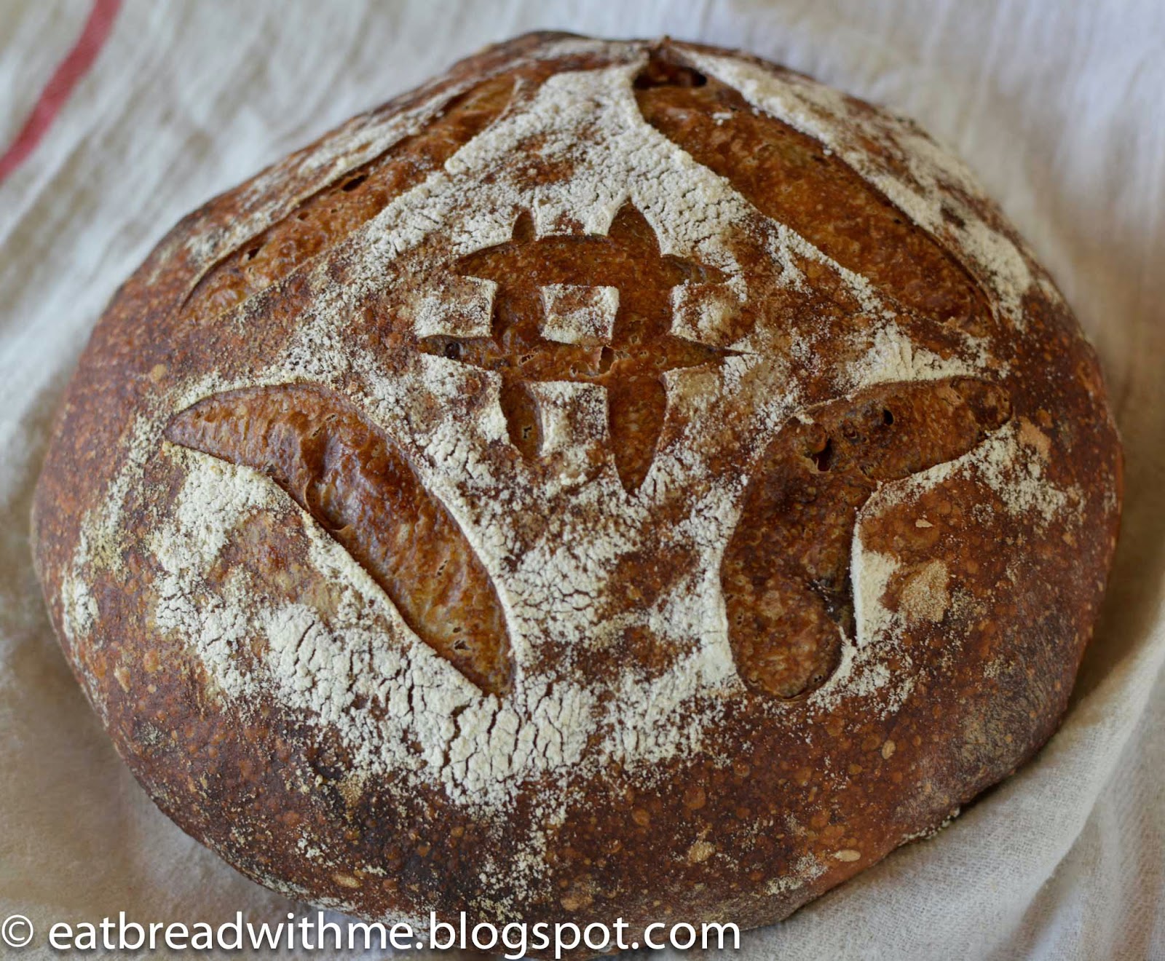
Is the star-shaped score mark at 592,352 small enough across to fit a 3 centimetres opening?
no
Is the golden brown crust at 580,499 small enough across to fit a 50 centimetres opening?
yes
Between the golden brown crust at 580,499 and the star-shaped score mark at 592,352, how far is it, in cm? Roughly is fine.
3 centimetres
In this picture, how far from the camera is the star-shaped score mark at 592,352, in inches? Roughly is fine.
14 inches
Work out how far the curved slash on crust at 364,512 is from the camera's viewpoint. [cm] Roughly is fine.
35 centimetres
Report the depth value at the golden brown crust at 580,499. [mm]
341 millimetres
